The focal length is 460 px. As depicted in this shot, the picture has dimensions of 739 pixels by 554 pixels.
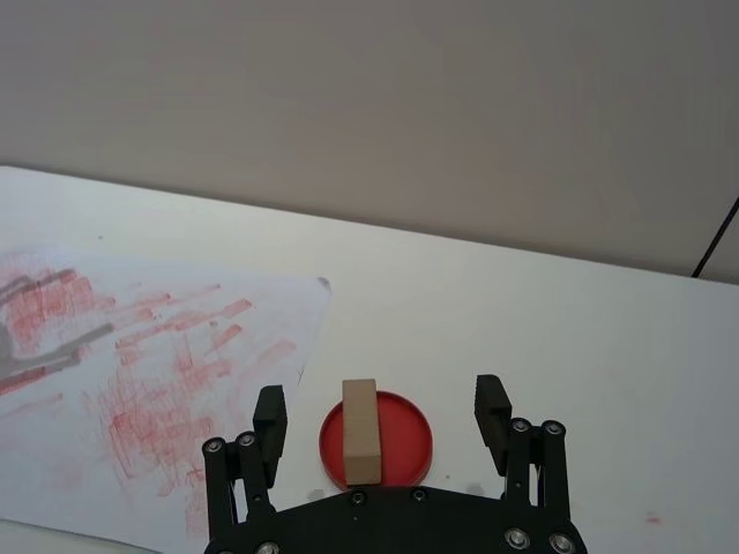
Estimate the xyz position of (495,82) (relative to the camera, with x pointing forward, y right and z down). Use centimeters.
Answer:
(31.6, 8.7, -13.6)

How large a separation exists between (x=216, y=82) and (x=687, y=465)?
43.4 centimetres

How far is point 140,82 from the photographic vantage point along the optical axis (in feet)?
1.31

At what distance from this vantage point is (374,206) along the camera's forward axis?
414mm

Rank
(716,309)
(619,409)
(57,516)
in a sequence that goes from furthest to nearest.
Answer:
(716,309) > (619,409) > (57,516)

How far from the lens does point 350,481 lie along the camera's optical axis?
0.24 meters

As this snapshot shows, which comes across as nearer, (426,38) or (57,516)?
(57,516)

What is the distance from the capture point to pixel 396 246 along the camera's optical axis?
0.39 meters

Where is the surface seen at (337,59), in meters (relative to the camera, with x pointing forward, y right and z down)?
(0.340, -0.025, -0.164)

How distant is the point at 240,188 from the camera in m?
0.45

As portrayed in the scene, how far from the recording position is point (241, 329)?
32.5cm

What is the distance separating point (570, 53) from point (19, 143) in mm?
546

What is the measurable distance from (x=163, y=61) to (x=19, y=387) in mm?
275

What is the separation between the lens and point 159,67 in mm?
386

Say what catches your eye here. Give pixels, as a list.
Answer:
- stamp (360, 431)

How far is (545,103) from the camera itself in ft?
1.03

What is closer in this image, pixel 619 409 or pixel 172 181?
pixel 619 409

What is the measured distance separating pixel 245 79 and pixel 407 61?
13.8 centimetres
